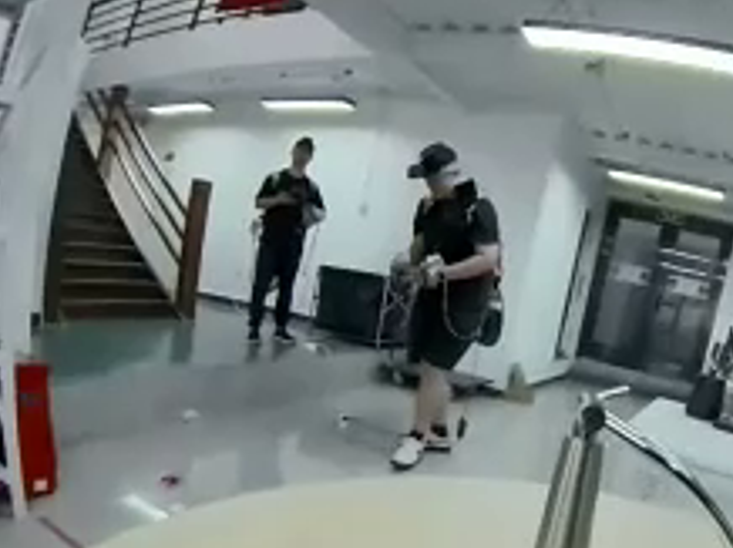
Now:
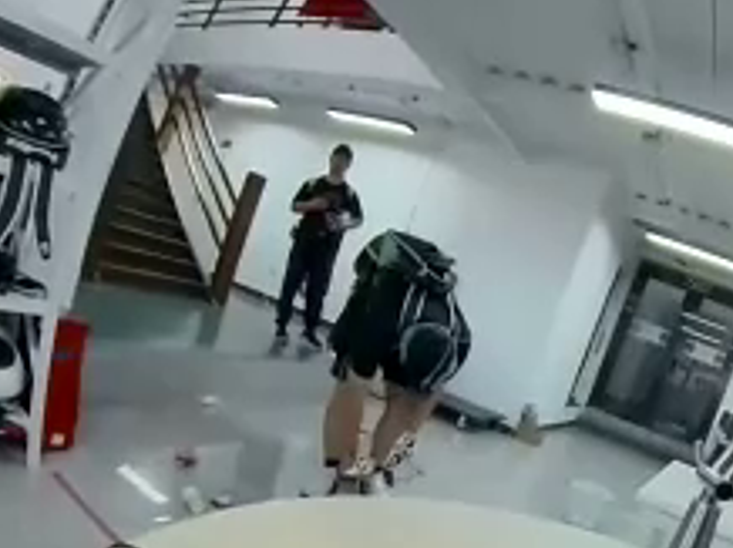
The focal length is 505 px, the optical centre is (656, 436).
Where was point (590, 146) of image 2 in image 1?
[535, 89]
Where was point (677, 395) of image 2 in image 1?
[667, 333]
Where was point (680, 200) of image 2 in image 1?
[638, 131]
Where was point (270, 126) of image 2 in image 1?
[209, 129]
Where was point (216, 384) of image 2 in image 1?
[195, 398]
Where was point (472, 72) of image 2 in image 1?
[399, 33]
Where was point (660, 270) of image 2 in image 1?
[630, 208]
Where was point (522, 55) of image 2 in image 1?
[448, 7]
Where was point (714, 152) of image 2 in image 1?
[665, 76]
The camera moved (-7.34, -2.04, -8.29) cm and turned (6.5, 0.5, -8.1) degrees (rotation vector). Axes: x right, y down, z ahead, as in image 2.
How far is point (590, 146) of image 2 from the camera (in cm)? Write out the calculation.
Same point in image 1: (535, 89)
Lens distortion: too large to triangulate
Estimated depth ≈ 429.6 cm
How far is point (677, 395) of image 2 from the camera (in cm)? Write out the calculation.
Same point in image 1: (667, 333)
Lens distortion: small
With the camera's turn undone = (667, 333) rotated by (-6.5, -0.5, 8.1) degrees = (673, 394)
Disparity in x = 673 - 677 = -4 px, too small to triangulate
Estimated depth ≈ 490.2 cm
